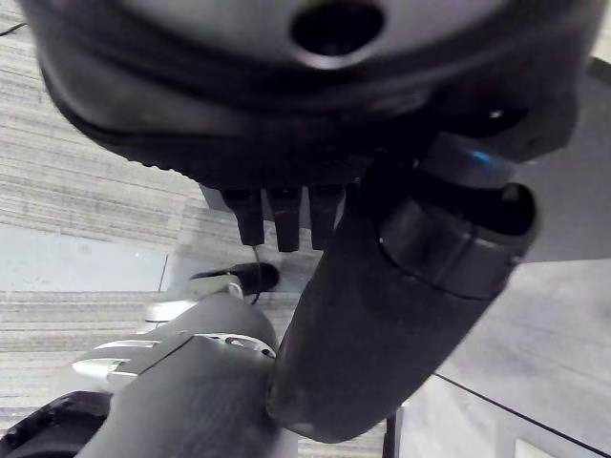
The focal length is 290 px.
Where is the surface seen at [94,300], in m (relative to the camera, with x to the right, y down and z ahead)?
(-0.480, 0.127, 0.617)

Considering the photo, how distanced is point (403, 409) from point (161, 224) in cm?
76.0

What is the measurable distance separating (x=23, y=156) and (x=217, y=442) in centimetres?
80.6

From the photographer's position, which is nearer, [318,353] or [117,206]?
[318,353]

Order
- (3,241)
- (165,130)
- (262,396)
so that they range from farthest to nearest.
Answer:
(3,241) → (262,396) → (165,130)

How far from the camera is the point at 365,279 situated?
62 millimetres

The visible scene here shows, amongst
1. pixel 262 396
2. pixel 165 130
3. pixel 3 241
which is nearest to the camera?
pixel 165 130

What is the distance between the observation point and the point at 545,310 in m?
0.437

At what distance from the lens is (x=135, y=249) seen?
2.086ft

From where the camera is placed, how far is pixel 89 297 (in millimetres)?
615

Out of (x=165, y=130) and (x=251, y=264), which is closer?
(x=165, y=130)

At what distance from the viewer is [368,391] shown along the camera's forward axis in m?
0.076

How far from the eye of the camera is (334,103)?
5.3 cm

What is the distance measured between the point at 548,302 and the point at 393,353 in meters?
0.498

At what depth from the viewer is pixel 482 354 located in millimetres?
540

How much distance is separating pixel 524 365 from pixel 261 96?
564 mm

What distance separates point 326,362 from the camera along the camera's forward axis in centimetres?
7.6

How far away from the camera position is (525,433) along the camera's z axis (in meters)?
0.425

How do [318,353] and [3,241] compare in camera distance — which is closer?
[318,353]

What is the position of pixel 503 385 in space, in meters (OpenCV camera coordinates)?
(0.308, 0.242, 0.484)

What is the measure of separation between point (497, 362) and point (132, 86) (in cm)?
61.6

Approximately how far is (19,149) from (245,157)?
0.829 meters

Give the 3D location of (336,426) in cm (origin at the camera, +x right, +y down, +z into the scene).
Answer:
(0.5, 5.6, 8.7)
